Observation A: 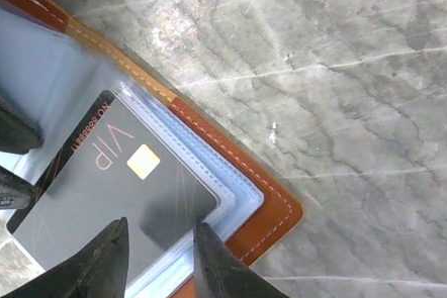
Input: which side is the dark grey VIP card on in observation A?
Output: Left
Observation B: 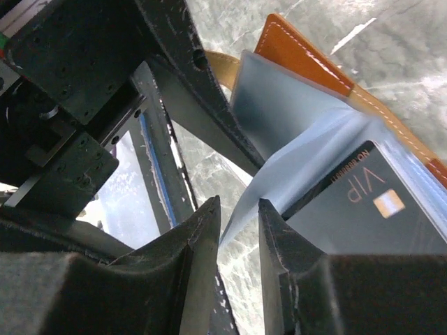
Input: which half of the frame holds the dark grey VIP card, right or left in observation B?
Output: Right
